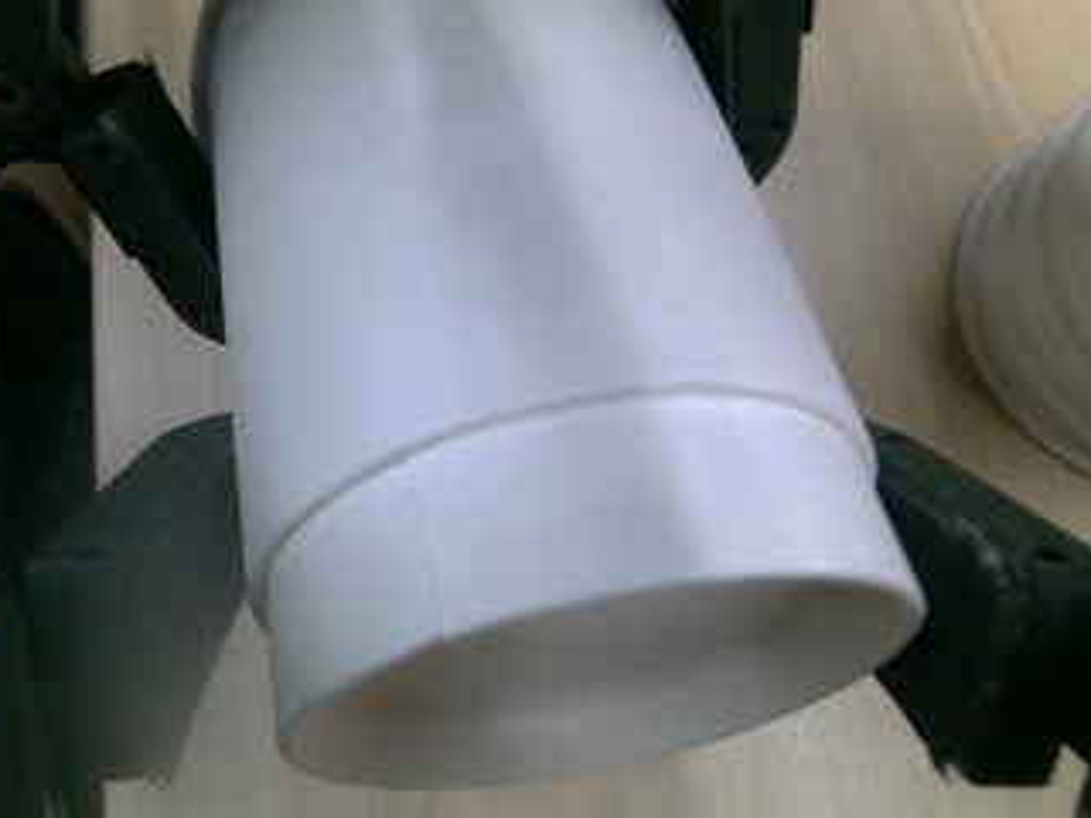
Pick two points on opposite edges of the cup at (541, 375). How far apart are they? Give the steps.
Real span ≈ 5.4 cm
Opposite edges: (233, 404), (827, 349)
Span in pixels = √((827 - 233)² + (404 - 349)²) = 597 px
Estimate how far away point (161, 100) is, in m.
0.10
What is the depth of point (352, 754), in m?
0.07
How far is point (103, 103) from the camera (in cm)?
9.1
